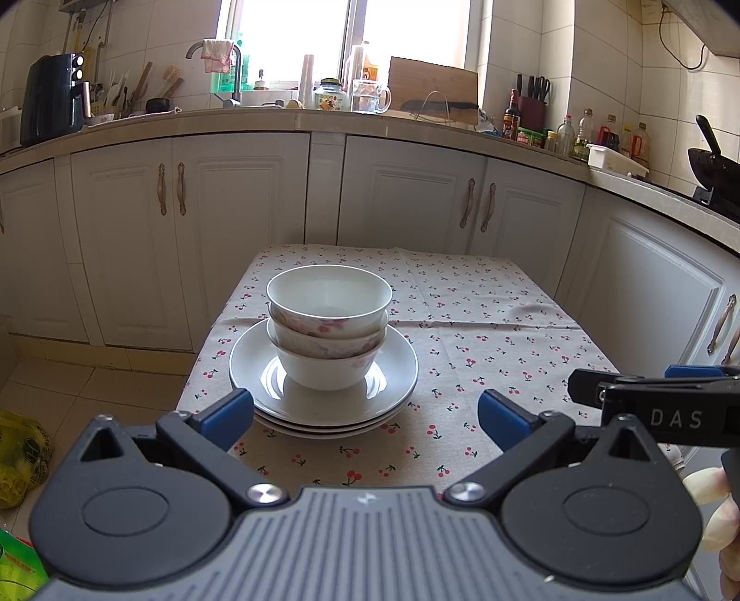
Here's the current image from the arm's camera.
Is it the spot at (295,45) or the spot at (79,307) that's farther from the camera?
the spot at (295,45)
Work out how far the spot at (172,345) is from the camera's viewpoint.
40.0 inches
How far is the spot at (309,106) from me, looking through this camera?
42.2 inches
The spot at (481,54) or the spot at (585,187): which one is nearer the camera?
the spot at (585,187)
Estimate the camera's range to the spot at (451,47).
44.9 inches
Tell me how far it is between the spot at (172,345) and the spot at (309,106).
37.7 inches
